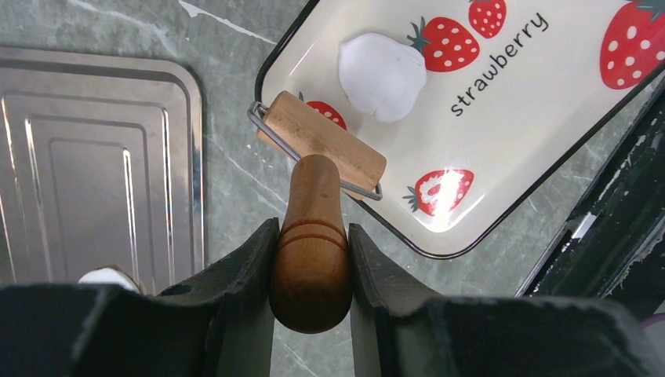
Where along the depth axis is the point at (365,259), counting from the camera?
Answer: 102 mm
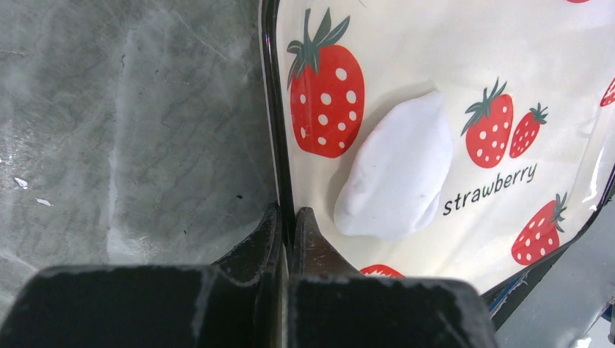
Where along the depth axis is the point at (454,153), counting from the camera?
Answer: 196 mm
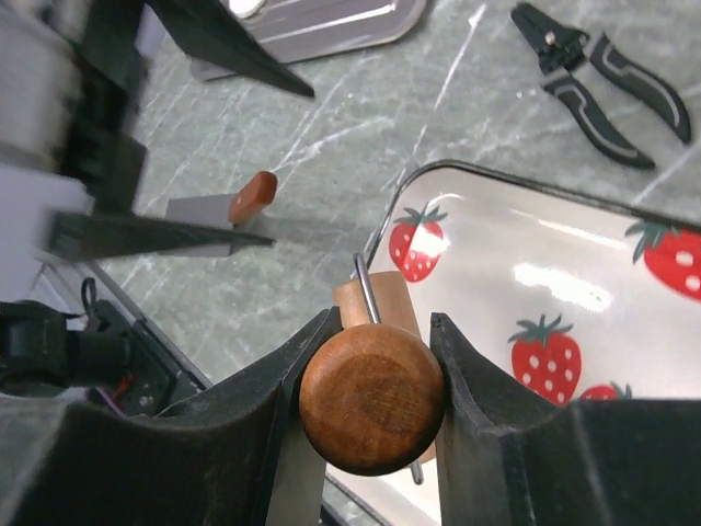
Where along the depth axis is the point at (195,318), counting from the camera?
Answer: 540 mm
